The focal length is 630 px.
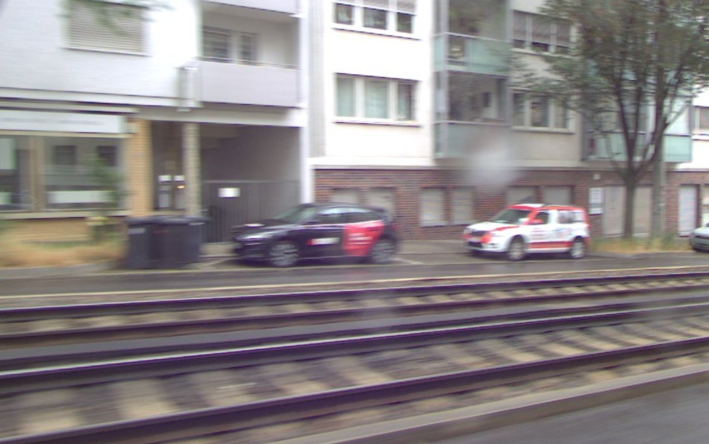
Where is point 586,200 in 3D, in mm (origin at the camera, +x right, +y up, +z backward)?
(9701, 878, -26237)

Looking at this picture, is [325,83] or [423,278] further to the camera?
[325,83]

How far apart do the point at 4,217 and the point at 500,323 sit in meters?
10.4

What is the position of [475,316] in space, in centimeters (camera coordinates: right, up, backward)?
(155, -116, -808)

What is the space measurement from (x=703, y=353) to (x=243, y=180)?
725 inches

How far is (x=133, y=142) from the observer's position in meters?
17.3

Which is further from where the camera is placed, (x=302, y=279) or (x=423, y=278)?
(x=423, y=278)

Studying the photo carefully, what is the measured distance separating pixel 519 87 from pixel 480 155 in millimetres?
3053

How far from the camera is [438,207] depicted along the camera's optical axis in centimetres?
2265

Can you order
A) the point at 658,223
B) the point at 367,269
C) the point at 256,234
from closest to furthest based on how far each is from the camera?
the point at 367,269 → the point at 256,234 → the point at 658,223

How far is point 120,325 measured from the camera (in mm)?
6766

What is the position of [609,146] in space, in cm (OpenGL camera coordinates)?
(895, 253, -2194)

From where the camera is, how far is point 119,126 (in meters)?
17.0

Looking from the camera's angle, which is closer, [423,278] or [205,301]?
[205,301]

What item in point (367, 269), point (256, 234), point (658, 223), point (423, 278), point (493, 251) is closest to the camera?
point (423, 278)

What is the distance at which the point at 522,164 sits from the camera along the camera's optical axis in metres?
24.4

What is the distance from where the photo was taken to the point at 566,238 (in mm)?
19320

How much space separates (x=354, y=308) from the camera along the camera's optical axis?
327 inches

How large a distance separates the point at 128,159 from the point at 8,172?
34.0ft

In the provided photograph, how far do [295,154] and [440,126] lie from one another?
515 centimetres

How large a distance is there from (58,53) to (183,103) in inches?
128

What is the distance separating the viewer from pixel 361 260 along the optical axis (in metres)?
15.4

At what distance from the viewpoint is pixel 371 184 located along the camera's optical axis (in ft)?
70.0
